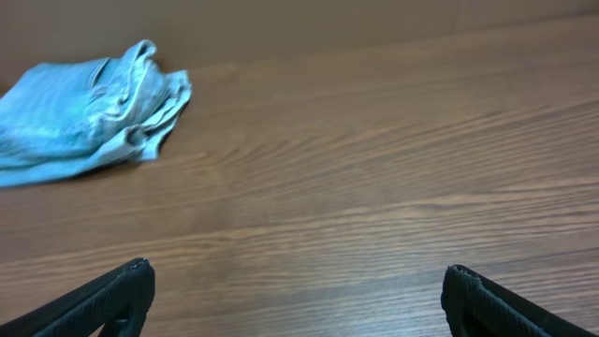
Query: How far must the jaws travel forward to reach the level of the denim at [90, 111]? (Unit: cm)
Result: 30.8
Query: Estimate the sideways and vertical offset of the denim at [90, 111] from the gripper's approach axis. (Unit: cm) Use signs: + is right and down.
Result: (-27.0, 3.2)
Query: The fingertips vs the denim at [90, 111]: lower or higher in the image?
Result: lower
